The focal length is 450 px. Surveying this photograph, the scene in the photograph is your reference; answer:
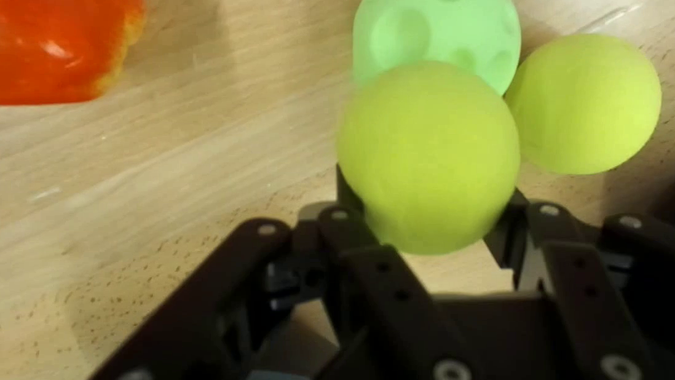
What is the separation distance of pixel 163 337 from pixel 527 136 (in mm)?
161

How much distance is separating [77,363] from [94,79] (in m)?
0.20

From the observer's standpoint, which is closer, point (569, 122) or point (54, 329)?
point (569, 122)

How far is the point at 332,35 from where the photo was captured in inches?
7.80

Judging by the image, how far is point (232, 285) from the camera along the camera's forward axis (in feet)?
0.33

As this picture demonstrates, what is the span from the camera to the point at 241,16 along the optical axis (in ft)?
0.63

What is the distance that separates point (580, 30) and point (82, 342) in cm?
31.6

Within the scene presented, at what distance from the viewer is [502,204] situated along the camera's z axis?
14.1cm

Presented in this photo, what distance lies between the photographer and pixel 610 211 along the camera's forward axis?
10.07 inches

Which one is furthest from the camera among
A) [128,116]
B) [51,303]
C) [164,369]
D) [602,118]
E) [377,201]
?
[51,303]

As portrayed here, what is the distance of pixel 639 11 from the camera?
203 millimetres

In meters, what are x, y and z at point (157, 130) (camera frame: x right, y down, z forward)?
(-0.084, -0.028, 0.213)

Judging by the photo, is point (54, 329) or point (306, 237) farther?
point (54, 329)

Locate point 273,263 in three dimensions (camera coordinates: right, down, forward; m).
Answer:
(-0.016, 0.019, 0.117)

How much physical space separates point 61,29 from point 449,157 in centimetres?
12.2

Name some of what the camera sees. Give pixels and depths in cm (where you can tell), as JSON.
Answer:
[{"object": "dimpled pale green ball", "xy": [441, 25]}, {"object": "yellow ball", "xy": [428, 147], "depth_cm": 13.3}]

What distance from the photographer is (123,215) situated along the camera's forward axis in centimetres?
23.3

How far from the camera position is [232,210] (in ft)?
0.78
